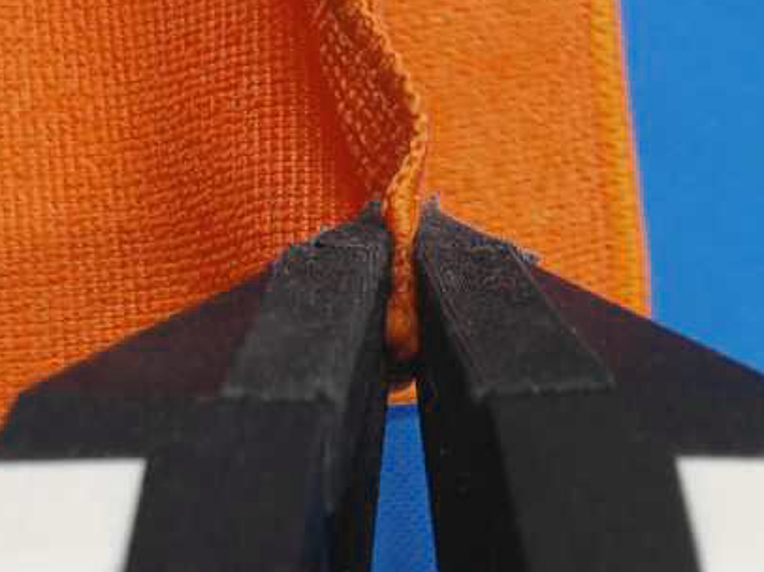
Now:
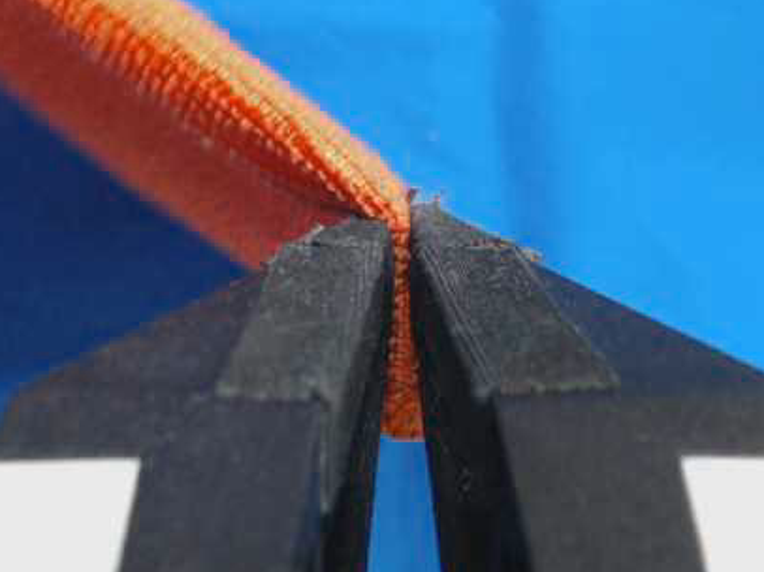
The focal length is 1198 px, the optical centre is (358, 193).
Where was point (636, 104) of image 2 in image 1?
out of view
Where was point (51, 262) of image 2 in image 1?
out of view
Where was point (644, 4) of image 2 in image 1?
out of view
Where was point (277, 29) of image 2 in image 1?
out of view
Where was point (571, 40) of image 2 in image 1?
out of view
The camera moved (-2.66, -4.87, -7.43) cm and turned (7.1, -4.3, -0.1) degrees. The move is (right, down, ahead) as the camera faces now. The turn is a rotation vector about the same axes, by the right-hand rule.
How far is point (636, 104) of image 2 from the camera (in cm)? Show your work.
Same point in image 1: out of view, so can't triangulate
Depth by eye ≈ 30.9 cm
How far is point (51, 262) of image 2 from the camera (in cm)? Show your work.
Same point in image 1: out of view, so can't triangulate
Depth by eye ≈ 28.6 cm
